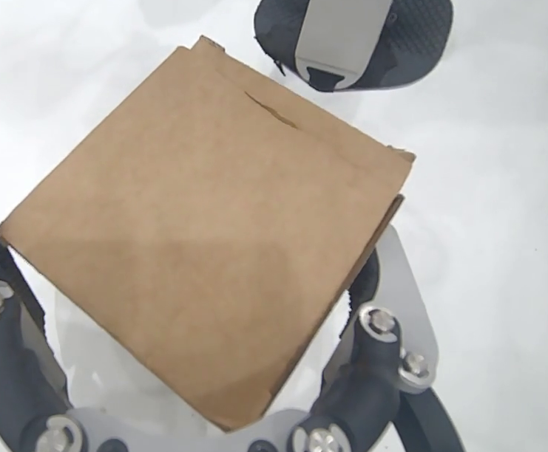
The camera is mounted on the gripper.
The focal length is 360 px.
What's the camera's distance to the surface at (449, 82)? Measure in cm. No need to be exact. About 24 cm from the camera.
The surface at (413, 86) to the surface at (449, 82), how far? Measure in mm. Just about 25 mm.
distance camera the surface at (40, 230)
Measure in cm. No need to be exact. About 8 cm from the camera.
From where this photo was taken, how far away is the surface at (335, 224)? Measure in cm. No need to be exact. Close to 10 cm.
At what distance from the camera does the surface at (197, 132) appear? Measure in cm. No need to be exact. Around 10 cm.
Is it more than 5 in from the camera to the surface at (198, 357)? no
